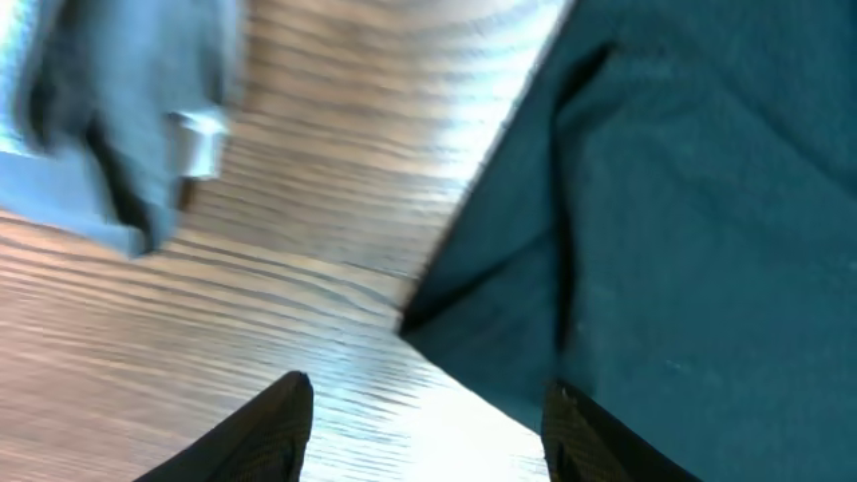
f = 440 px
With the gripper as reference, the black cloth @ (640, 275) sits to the right.
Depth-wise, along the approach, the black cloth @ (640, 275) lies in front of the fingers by 8.2 cm.
